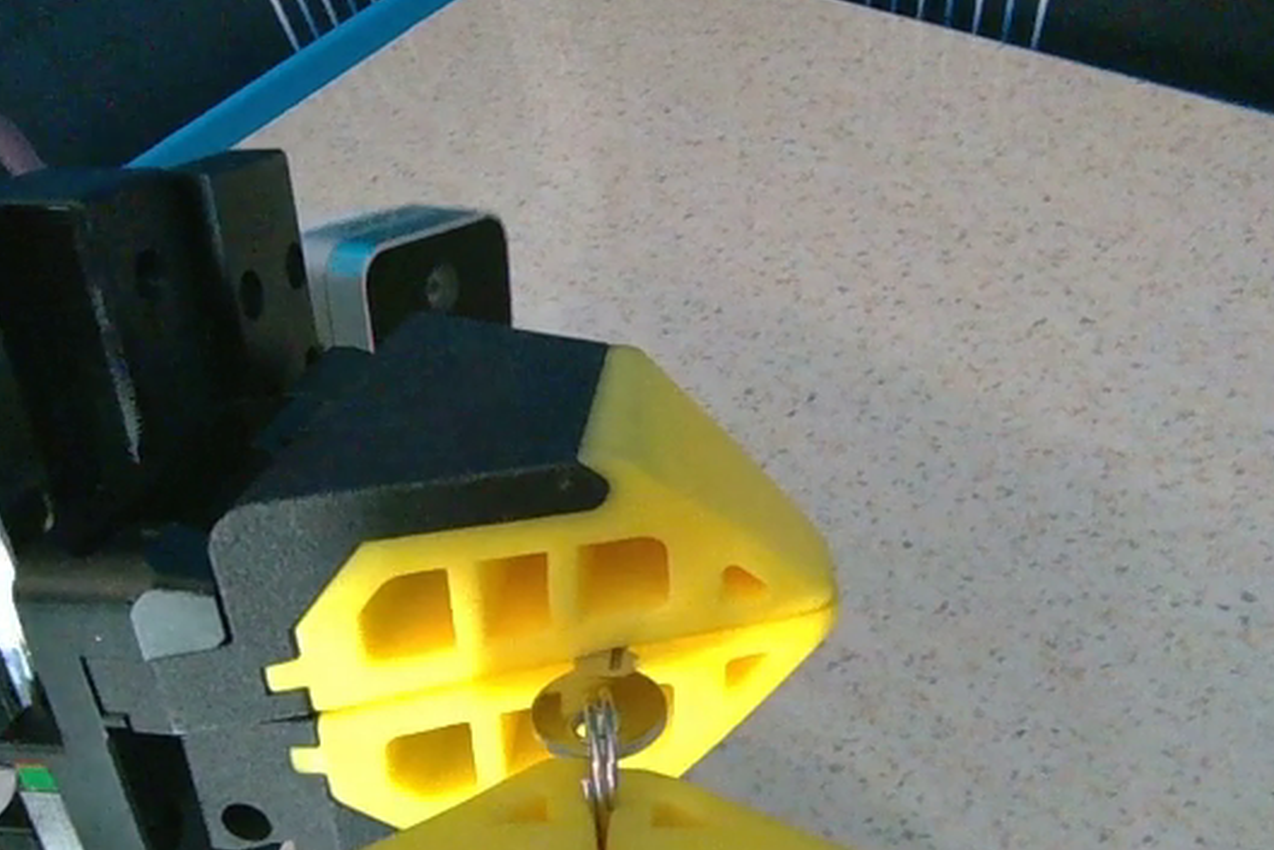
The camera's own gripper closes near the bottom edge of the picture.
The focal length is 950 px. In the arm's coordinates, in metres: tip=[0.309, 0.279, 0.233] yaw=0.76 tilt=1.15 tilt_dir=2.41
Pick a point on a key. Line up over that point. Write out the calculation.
Key: pixel (596, 725)
Going straight down, the gripper lands: below the picture
Offset right in the picture ≈ 0.001 m
Offset up in the picture ≈ 0.006 m
Picture right, in the arm's axes = (cos(yaw), sin(yaw)) = (cos(0.76), sin(0.76)) = (0.725, 0.689)
Picture up, in the arm's axes = (-sin(yaw), cos(yaw)) = (-0.689, 0.725)
Move = offset right * picture right + offset up * picture up = 0.001 * (0.725, 0.689) + 0.006 * (-0.689, 0.725) = (-0.003, 0.005) m
Goal = tip + move = (0.309, 0.279) + (-0.003, 0.005) = (0.306, 0.284) m
Length of the move = sqrt((-0.003)^2 + 0.005^2) = 0.006 m
Lined up before moving (within 0.02 m)? 0.006 < 0.02, so yes
